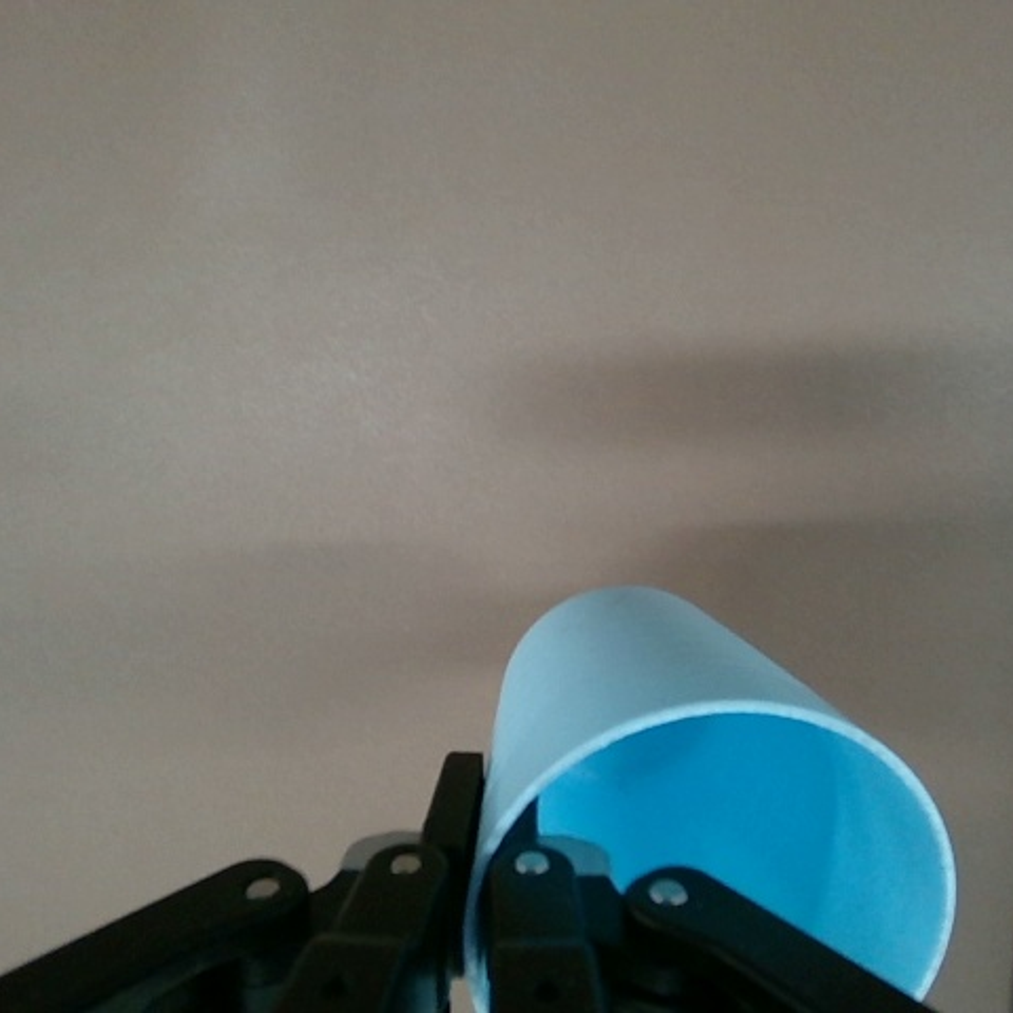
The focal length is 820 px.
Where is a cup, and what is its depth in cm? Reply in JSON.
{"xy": [703, 784], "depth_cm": 20.4}
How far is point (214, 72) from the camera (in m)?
0.28
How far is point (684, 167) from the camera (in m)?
0.28
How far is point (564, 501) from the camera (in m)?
0.30
